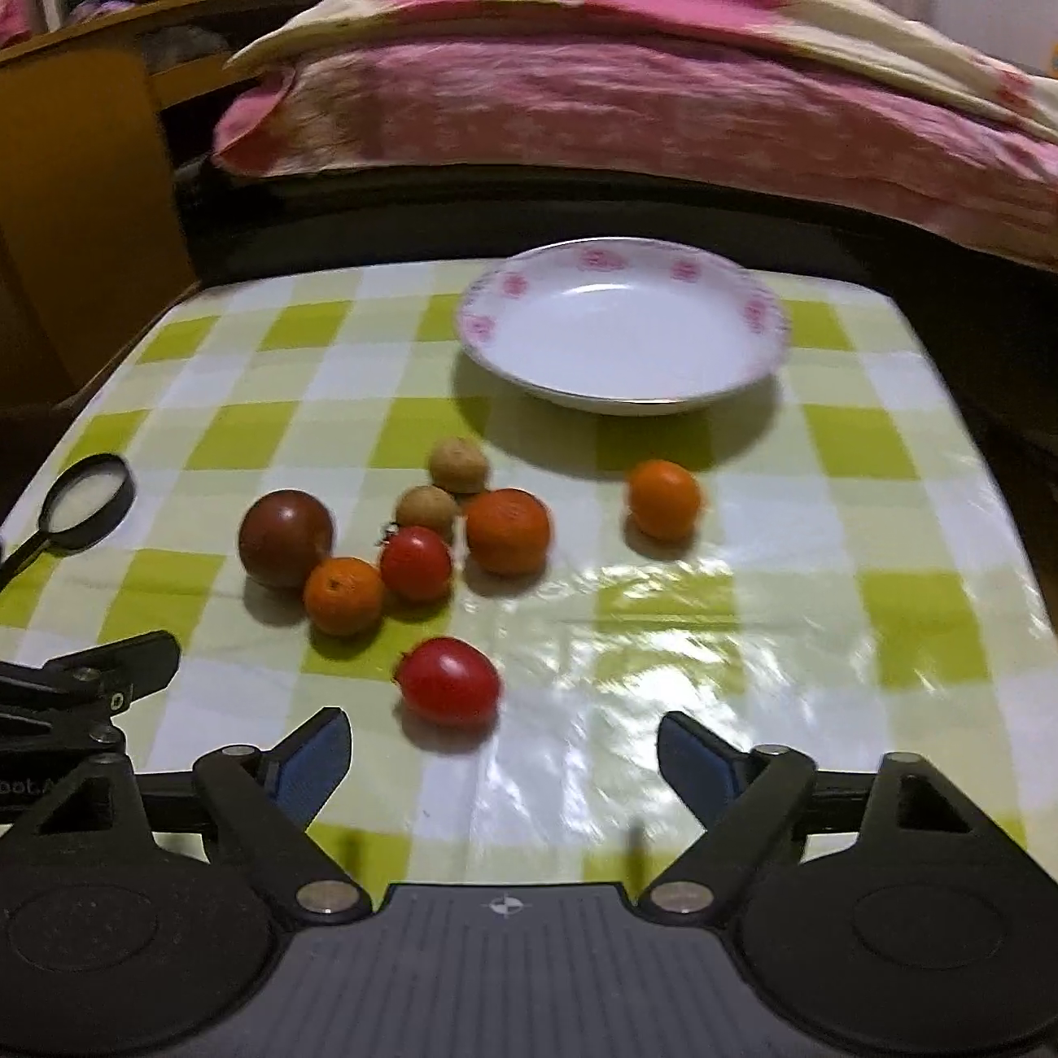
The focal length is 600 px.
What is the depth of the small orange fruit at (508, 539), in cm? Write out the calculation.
True span ≈ 3.4 cm
Opposite edges: (508, 488), (508, 575)
Apparent span = 575 - 488 = 87 px
Depth = focal length * true span / apparent span = 600 * 3.4 / 87 = 23.4 cm
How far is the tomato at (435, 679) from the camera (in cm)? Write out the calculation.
True span ≈ 3.7 cm
Opposite edges: (394, 671), (499, 692)
Apparent span = sqrt((499 - 394)^2 + (692 - 671)^2) = 107 px
Depth = focal length * true span / apparent span = 600 * 3.7 / 107 = 20.7 cm
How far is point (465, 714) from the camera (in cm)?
19.3
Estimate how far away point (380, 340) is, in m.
0.36
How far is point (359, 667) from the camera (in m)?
0.22
